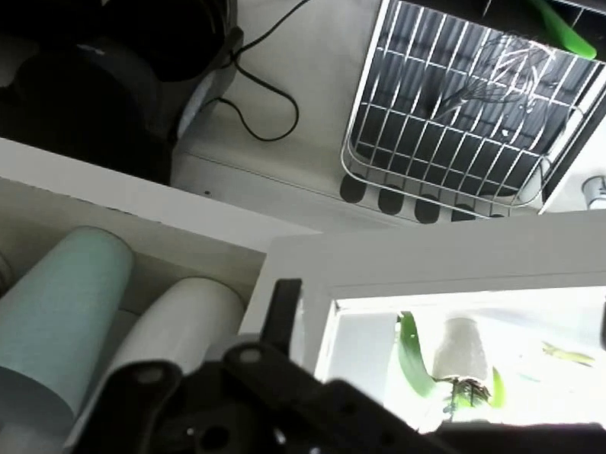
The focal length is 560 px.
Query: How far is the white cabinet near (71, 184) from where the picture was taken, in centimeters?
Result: 43.3
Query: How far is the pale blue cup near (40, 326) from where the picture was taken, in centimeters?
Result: 37.0
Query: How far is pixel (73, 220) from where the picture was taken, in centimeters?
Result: 43.9
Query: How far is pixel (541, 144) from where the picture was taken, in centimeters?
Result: 84.0
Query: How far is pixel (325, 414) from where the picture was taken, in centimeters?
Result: 8.9
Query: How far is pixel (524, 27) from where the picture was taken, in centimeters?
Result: 63.1
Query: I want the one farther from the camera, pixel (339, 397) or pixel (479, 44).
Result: pixel (479, 44)
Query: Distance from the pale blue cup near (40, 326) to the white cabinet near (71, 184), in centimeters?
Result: 11.4
